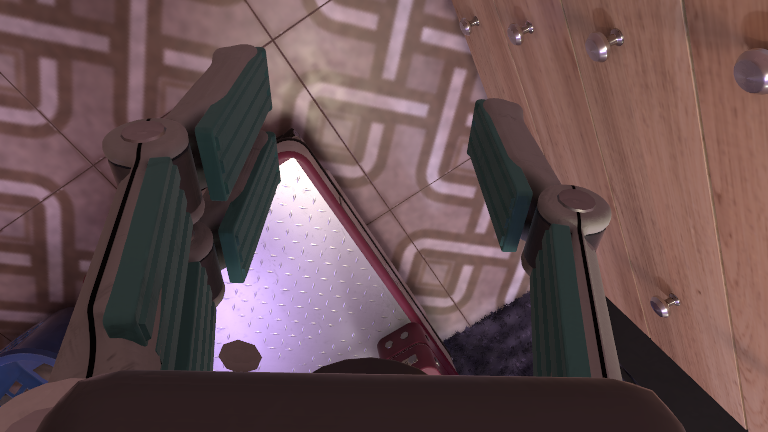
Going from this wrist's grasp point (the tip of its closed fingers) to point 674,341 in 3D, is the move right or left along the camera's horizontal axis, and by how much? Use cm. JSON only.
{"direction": "right", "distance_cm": 47.6}

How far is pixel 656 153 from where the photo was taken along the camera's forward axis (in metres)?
0.554

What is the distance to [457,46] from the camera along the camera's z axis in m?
1.112

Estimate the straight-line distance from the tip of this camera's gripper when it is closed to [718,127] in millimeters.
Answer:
442

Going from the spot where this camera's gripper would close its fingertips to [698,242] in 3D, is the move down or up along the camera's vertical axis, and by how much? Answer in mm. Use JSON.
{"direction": "down", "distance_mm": 50}

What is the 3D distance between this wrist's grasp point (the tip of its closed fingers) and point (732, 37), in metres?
0.390

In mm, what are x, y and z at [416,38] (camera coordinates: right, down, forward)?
(75, -409, 1088)

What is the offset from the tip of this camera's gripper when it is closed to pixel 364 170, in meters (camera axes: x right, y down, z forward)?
(-0.046, -0.097, 1.067)

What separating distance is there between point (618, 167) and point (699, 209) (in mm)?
147

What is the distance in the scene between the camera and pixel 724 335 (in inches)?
24.03

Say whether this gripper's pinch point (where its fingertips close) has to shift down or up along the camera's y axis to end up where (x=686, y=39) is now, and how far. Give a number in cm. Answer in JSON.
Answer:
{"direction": "up", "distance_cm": 13.9}

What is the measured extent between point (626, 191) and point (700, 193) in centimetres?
16.1

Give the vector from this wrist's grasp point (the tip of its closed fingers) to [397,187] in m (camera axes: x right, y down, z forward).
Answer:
(0.038, -0.056, 1.102)

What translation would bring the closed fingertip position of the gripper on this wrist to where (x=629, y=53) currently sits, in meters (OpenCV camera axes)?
(0.268, -0.157, 0.378)

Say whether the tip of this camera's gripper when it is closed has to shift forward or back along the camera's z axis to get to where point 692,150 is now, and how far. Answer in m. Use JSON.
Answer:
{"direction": "forward", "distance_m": 0.358}

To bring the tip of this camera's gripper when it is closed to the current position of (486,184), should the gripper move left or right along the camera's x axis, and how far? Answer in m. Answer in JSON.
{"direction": "right", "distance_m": 0.031}

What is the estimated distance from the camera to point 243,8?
3.292 ft

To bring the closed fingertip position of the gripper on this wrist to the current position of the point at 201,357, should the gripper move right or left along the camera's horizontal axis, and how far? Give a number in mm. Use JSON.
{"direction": "left", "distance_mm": 32}

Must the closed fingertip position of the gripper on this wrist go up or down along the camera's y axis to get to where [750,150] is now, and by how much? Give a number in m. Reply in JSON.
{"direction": "up", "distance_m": 0.039}

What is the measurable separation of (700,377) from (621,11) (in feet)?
1.925
